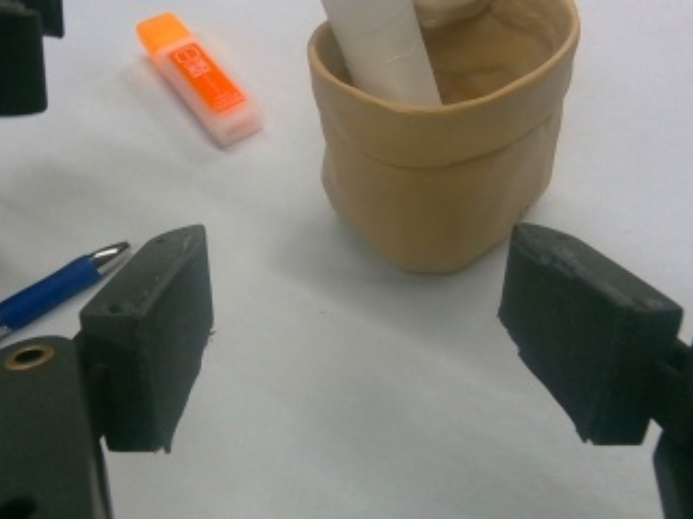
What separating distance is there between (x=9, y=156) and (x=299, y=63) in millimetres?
165

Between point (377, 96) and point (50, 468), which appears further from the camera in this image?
point (377, 96)

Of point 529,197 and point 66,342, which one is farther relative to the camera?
point 529,197

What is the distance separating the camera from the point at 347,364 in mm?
160

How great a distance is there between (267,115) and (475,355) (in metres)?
0.159

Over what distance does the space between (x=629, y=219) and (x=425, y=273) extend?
83 mm

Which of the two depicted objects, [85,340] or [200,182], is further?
[200,182]

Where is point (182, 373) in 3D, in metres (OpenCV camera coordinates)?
(-0.030, 0.021, 0.085)

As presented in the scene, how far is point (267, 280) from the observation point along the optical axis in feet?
0.599

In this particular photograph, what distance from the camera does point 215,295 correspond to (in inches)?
7.10

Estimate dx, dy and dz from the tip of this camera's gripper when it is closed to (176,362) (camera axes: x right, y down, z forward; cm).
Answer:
(-3.3, 1.2, -3.1)

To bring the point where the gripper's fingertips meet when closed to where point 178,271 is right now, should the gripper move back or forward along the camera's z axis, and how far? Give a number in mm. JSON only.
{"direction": "back", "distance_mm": 29}

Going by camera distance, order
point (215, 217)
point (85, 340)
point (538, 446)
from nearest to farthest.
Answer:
point (85, 340)
point (538, 446)
point (215, 217)

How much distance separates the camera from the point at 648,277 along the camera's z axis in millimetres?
171

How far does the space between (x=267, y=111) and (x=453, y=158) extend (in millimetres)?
146

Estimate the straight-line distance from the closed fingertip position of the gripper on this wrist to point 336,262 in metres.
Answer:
0.072

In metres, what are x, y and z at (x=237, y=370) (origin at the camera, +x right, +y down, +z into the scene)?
(-0.038, 0.039, 0.162)

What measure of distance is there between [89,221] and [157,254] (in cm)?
14.5

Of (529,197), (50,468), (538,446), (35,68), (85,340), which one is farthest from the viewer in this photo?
(529,197)

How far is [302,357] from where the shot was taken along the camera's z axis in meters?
0.163

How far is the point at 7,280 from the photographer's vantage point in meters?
0.192

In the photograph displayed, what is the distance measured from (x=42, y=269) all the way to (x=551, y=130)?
7.99 inches

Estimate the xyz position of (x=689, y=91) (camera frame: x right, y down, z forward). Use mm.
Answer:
(160, -78, 225)

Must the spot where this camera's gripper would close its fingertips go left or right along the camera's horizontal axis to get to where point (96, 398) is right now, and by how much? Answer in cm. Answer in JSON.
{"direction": "left", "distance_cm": 4.1}

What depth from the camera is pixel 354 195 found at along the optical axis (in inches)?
6.12

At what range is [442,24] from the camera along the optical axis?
15.1 centimetres

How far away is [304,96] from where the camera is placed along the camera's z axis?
0.816 ft
